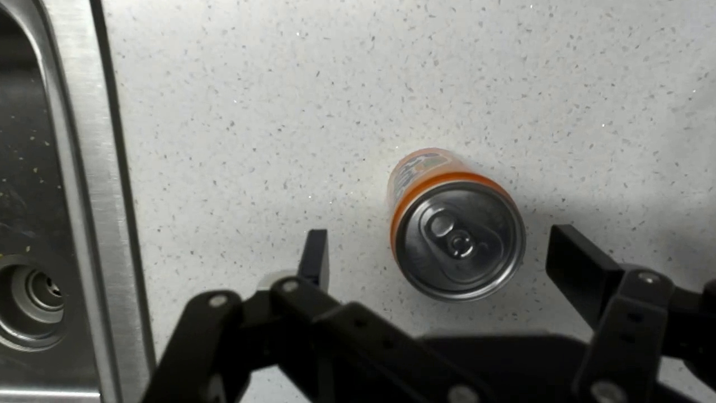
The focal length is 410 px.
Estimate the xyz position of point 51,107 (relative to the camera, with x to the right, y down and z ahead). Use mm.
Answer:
(-203, -63, 271)

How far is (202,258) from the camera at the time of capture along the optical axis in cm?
29.1

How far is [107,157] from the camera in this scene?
276 mm

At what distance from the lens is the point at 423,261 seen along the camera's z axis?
0.172 m

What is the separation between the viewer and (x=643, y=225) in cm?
27.0

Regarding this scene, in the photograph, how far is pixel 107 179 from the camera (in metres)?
0.279

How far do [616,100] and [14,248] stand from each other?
0.578m

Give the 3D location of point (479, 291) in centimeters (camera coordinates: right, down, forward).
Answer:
(5.1, 3.8, 17.5)

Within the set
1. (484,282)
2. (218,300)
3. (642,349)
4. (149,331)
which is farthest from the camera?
(149,331)

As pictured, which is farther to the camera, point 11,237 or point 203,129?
point 11,237

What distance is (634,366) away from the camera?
0.255 ft

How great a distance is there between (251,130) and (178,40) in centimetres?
7.0

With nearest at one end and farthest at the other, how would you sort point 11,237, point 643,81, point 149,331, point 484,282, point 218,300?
point 218,300
point 484,282
point 643,81
point 149,331
point 11,237

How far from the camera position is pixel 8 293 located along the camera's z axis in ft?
1.600

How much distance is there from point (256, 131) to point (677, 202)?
0.910 feet

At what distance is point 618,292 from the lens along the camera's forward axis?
112 mm

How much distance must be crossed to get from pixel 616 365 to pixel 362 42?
0.222 m

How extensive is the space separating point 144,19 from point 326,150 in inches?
5.45

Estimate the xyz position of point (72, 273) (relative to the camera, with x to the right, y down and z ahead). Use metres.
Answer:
(-0.315, 0.078, 0.451)

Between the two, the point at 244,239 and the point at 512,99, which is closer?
the point at 512,99

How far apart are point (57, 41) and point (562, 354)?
319mm

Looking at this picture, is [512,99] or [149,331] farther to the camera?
[149,331]

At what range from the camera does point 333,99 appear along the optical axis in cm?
26.1
